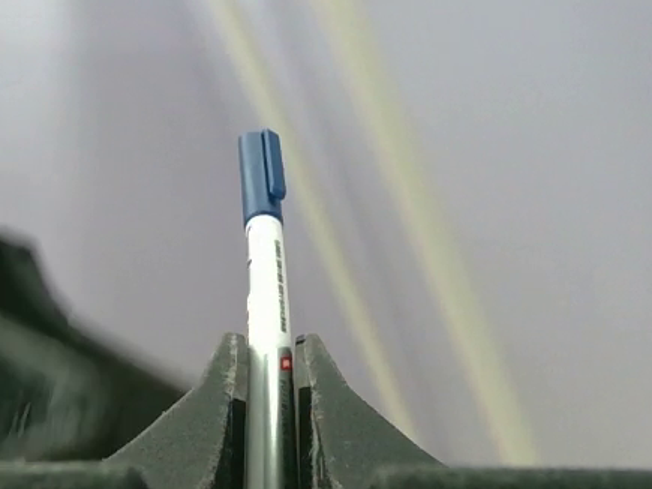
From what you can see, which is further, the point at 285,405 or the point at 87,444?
the point at 87,444

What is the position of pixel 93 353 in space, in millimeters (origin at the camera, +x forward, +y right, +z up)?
(216, -80, -37)

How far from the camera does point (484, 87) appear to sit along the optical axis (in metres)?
0.692

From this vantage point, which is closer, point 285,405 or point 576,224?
point 285,405

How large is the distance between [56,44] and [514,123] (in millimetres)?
551

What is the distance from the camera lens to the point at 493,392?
0.473m

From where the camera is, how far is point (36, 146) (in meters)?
0.754

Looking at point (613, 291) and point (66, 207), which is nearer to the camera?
point (613, 291)

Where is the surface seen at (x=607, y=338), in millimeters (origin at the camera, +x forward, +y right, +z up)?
(688, 290, -98)

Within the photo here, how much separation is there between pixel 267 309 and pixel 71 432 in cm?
5.2

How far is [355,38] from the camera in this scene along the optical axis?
1.465 ft

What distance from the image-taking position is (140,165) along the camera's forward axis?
84.4cm

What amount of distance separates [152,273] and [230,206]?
0.164 metres

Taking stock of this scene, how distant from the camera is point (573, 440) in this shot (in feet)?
2.470

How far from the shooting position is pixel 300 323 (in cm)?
100.2

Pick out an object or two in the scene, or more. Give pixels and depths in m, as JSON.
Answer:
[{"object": "marker", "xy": [266, 255], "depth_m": 0.165}]

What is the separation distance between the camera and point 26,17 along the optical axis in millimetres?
773

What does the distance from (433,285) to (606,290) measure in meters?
0.290
